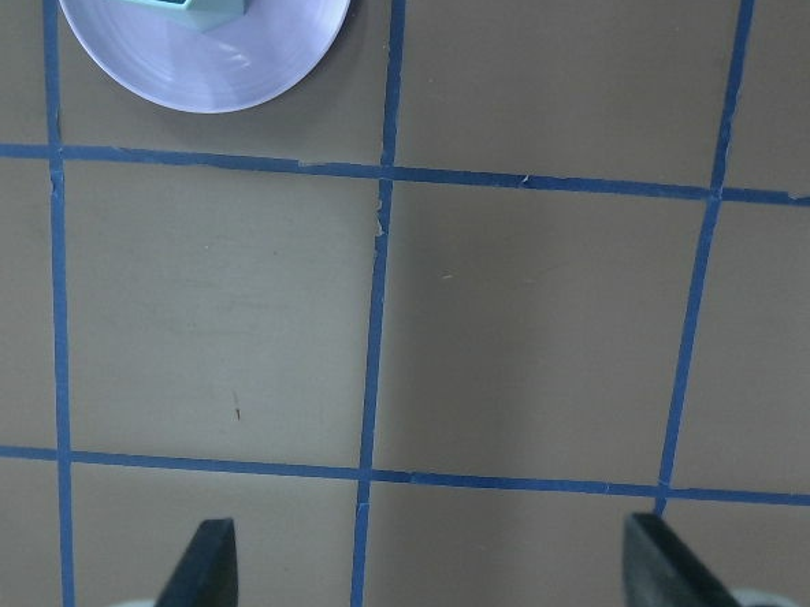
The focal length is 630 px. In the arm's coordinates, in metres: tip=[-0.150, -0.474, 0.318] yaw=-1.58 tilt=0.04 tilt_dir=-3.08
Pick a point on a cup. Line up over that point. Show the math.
Cup: at (200, 0)
Where the gripper would land: (393, 311)
Offset right in the picture ≈ -0.107 m
Offset up in the picture ≈ 0.198 m
Picture right, in the arm's axes = (cos(yaw), sin(yaw)) = (cos(-1.58), sin(-1.58)) = (-0.009, -1.000)
Picture up, in the arm's axes = (-sin(yaw), cos(yaw)) = (1.000, -0.009)
Move = offset right * picture right + offset up * picture up = -0.107 * (-0.009, -1.000) + 0.198 * (1.000, -0.009) = (0.199, 0.105) m
Target = tip + move = (-0.150, -0.474) + (0.199, 0.105) = (0.049, -0.369) m
Distance to move = sqrt(0.199^2 + 0.105^2) = 0.225 m
Lined up to begin with (within 0.02 m)? 0.225 >= 0.02, so no
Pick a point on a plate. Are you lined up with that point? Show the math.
Plate: at (233, 67)
Where the gripper would land: (393, 311)
Offset right in the picture ≈ -0.109 m
Offset up in the picture ≈ 0.179 m
Picture right, in the arm's axes = (cos(yaw), sin(yaw)) = (cos(-1.58), sin(-1.58)) = (-0.009, -1.000)
Picture up, in the arm's axes = (-sin(yaw), cos(yaw)) = (1.000, -0.009)
Move = offset right * picture right + offset up * picture up = -0.109 * (-0.009, -1.000) + 0.179 * (1.000, -0.009) = (0.180, 0.107) m
Target = tip + move = (-0.150, -0.474) + (0.180, 0.107) = (0.030, -0.367) m
Distance to move = sqrt(0.180^2 + 0.107^2) = 0.209 m
Lined up (within 0.02 m)? 0.209 >= 0.02, so no
